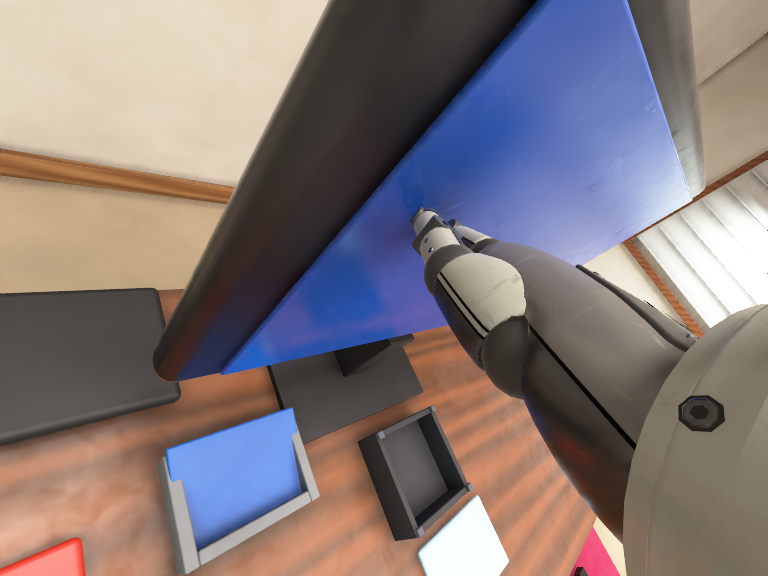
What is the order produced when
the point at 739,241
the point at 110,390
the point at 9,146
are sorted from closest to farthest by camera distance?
the point at 110,390, the point at 9,146, the point at 739,241

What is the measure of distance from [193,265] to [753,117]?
3.477 metres

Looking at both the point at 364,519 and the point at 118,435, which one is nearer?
the point at 118,435

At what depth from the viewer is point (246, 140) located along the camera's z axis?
135.1cm

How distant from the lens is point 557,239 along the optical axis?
340mm

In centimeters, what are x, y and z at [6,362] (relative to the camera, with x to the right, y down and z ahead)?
(-32.4, 6.4, 30.0)

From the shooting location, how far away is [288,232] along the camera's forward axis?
15.7 centimetres

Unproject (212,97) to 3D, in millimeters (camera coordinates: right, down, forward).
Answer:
(-567, -630, 1155)

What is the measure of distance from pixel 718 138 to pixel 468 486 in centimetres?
321.0

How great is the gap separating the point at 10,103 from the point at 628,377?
1.470 m

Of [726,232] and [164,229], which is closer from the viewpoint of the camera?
[164,229]

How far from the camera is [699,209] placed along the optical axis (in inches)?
97.57

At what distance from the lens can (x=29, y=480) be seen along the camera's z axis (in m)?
0.291

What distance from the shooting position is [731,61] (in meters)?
2.369

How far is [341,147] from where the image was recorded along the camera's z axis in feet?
0.412

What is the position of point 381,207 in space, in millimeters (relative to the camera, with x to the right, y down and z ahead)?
(-1, -37, 159)

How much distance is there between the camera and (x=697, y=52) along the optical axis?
6.951ft

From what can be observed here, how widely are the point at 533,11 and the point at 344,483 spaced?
1.622 feet

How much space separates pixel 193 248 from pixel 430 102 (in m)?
1.437

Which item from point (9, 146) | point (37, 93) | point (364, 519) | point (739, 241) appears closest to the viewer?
point (364, 519)

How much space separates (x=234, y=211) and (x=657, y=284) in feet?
10.852

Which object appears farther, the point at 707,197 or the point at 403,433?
the point at 707,197

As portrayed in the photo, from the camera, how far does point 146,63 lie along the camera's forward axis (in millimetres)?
995
